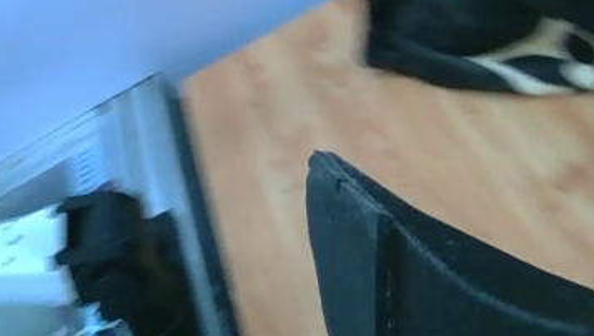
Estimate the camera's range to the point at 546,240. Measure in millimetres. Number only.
566

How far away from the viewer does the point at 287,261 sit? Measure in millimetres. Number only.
639

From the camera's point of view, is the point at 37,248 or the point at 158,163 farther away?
point at 158,163

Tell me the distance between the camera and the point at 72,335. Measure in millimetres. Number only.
678

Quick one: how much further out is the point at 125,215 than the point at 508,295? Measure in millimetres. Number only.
472

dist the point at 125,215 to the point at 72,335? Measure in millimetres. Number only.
191

